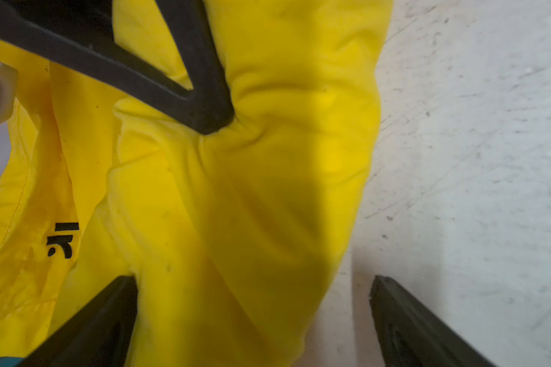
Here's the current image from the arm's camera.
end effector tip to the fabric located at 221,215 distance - 0.03 meters
